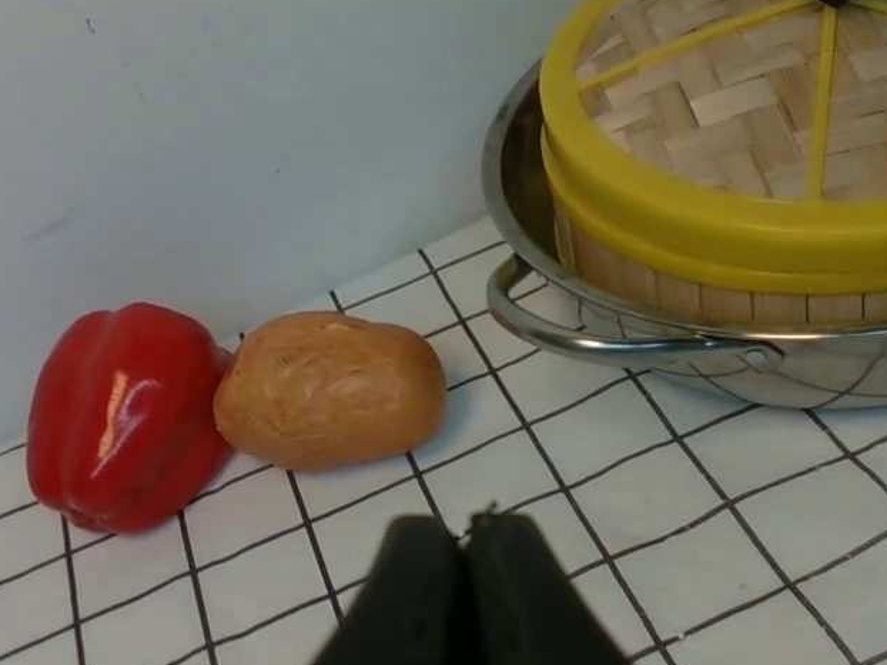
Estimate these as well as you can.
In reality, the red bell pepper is 7.5 cm wide.
